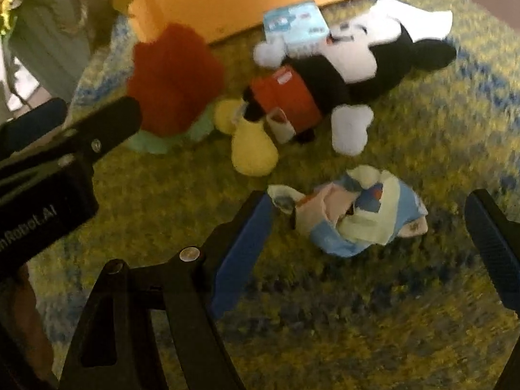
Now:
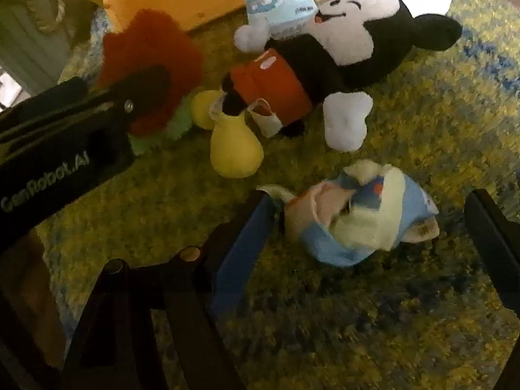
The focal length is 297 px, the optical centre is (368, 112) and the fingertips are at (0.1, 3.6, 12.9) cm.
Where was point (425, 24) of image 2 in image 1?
[423, 48]
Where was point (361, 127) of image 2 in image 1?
[363, 135]
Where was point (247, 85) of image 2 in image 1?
[265, 96]
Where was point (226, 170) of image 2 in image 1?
[245, 169]
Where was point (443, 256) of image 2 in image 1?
[430, 250]
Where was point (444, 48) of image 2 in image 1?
[441, 68]
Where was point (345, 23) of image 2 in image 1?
[353, 46]
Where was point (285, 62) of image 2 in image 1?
[300, 77]
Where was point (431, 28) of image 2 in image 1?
[429, 52]
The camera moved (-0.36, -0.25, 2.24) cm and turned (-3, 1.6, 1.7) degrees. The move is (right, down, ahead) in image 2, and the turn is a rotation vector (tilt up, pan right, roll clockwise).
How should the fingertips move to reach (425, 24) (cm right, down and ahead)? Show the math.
Match in image 1: (423, 48)
Lens distortion: too large to triangulate
Depth ≈ 15.8 cm
Right of the camera ≈ 3.2 cm
Down from the camera ≈ -4.9 cm
Offset = (right, down, depth) - fingertips = (3.2, -4.9, 15.8) - (0.1, 3.6, 12.9) = (3.1, -8.5, 2.9) cm
Is that point where the fingertips would close? no
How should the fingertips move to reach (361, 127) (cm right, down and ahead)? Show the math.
Match in image 1: (363, 135)
Lens distortion: small
Without the rotation = (363, 135) rotated by (3, -1.6, -1.7) degrees = (355, 120)
Disparity in y = 120 - 127 = -7 px, too small to triangulate
Depth ≈ 11.9 cm
Right of the camera = (x - centre x) * depth / focal length = (361 - 368) * 11.9 / 297 = -0.3 cm
Down from the camera = (y - centre y) * depth / focal length = (127 - 112) * 11.9 / 297 = 0.6 cm
Offset = (right, down, depth) - fingertips = (-0.3, 0.6, 11.9) - (0.1, 3.6, 12.9) = (-0.4, -3.0, -1.0) cm
Is that point where the fingertips would close? no
